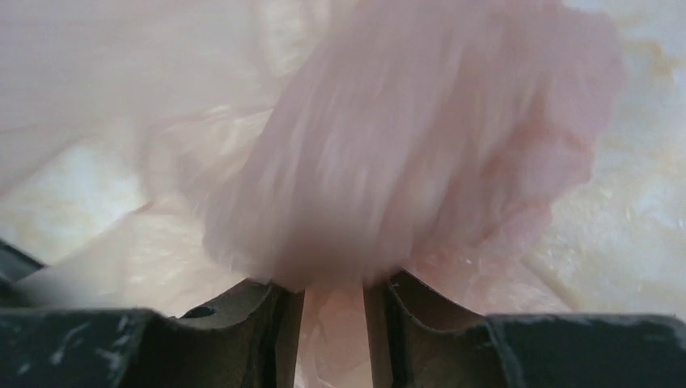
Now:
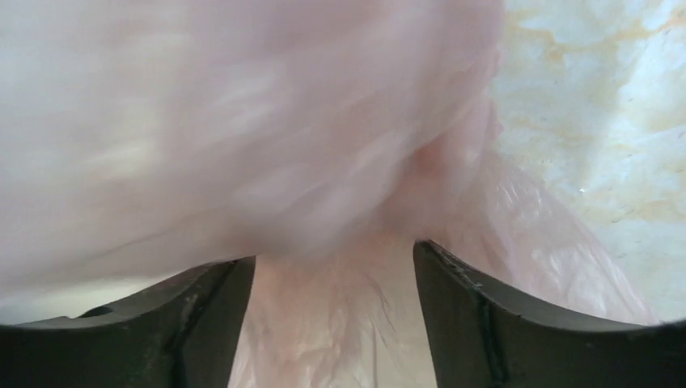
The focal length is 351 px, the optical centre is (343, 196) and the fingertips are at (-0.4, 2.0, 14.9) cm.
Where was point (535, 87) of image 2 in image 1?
[637, 104]
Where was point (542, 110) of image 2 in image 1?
[642, 131]
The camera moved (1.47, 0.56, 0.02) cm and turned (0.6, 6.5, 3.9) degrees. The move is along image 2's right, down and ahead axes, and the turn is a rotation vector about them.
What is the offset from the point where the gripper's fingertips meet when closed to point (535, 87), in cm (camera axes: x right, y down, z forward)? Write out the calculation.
Match in image 1: (637, 104)
Lens distortion: small
Corrected for the turn = (637, 104) rotated by (-0.6, -6.5, -3.9) degrees = (568, 98)
Shift in x = 568 − 535 = 33 px
Pixels from centre = 568 − 343 = 225 px
Depth = (focal length × move right − pixels from centre × move ahead) / shift = (351 × 1.47 − 225 × 0.02) / 33 = (515.97 − 4.5) / 33 = 511.47 / 33 = 15.5 cm
Right of the camera = (x − centre x) × depth / focal length = (535 − 343) × 15.5 / 351 = 8.5 cm
Down from the camera = (y − centre y) × depth / focal length = (87 − 196) × 15.5 / 351 = -4.8 cm
From the fingertips = (right, down, depth) − fingertips = (8.5, -4.8, 15.5) − (-0.4, 2.0, 14.9) = (8.9, -6.8, 0.6) cm
Between the fingers? no
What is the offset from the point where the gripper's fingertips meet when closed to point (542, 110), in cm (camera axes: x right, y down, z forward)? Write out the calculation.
Match in image 1: (642, 131)
Lens distortion: small
Corrected for the turn = (642, 131) rotated by (-0.6, -6.5, -3.9) degrees = (574, 123)
Shift in x = 574 − 542 = 32 px
Pixels from centre = 574 − 343 = 231 px
Depth = (focal length × move right − pixels from centre × move ahead) / shift = (351 × 1.47 − 231 × 0.02) / 32 = (515.97 − 4.62) / 32 = 511.35 / 32 = 16.0 cm
Right of the camera ≈ 9.2 cm
Down from the camera ≈ -4.0 cm
From the fingertips = (right, down, depth) − fingertips = (9.2, -4.0, 16.0) − (-0.4, 2.0, 14.9) = (9.6, -6.0, 1.1) cm
Between the fingers? no
